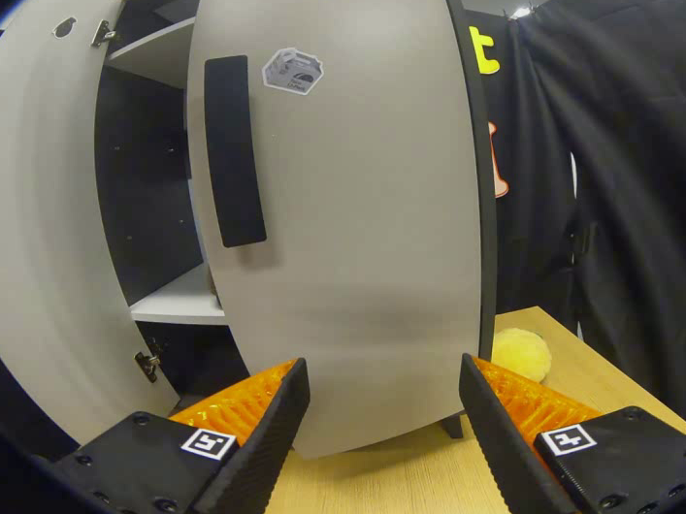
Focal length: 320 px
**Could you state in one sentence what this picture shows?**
The picture shows a two-fingered gripper in front of a partly open cabinet on a wooden surface, with black fabric hanging behind.

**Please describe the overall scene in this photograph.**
A cabinet with pale doors stands on a light wooden surface, and its left door is open, revealing a dark interior with white shelves. Two gripper fingers with orange ribbed pads extend into the view from the bottom. Black fabric hangs in the background on the right, and a fuzzy yellow object rests on the surface near the cabinet.

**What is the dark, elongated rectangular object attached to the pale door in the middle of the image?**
It is a door handle.

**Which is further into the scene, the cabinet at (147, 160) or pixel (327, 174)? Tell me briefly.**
Farther: the cabinet at (147, 160)

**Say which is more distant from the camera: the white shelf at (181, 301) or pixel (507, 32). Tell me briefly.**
Pixel (507, 32) lies farther out.

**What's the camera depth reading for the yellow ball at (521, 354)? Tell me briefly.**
About 0.486 m from the camera.

